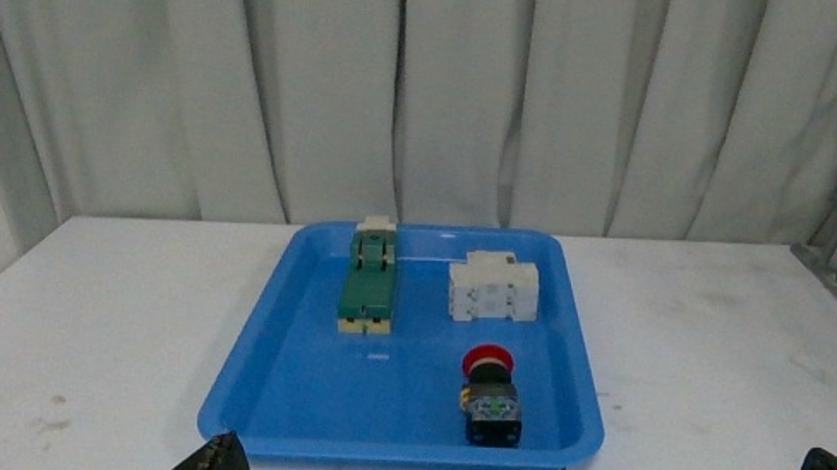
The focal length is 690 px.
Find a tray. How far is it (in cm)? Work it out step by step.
Position in the image: (309, 391)
Endpoints: (240, 335), (586, 356)
Span in the image = √((586 − 240)² + (356 − 335)²) = 347 px
True span ≈ 26.2 cm
Distance = focal length × true span / span in the image = 690 × 26.2 / 347 = 52.1 cm
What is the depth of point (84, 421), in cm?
48.3
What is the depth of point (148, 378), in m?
0.526
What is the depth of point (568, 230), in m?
0.740
